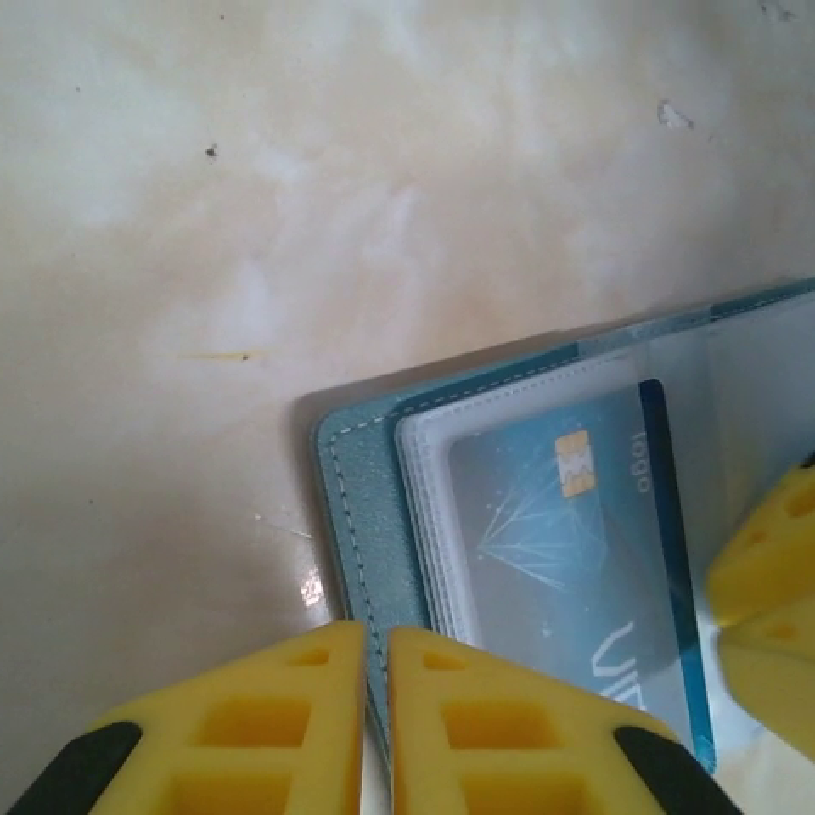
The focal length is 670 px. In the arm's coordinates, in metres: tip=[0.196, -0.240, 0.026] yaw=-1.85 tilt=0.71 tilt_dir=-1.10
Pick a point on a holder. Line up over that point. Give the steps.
Holder: pixel (350, 510)
Spot straight below the gripper: (330, 630)
Error right in the image: about 0.000 m
Error up in the image: about 0.020 m
Image right, in the arm's axes = (cos(yaw), sin(yaw)) = (cos(-1.85), sin(-1.85)) = (-0.276, -0.961)
Image up, in the arm's axes = (-sin(yaw), cos(yaw)) = (0.961, -0.276)
Move = error right * image right + error up * image up = 0.000 * (-0.276, -0.961) + 0.020 * (0.961, -0.276) = (0.019, -0.006) m
New position = tip + move = (0.196, -0.240) + (0.019, -0.006) = (0.215, -0.246) m
Distance to move = sqrt(0.019^2 + (-0.006)^2) = 0.01992 m
Already lined up (within 0.02 m)? 0.01992 < 0.02, so yes
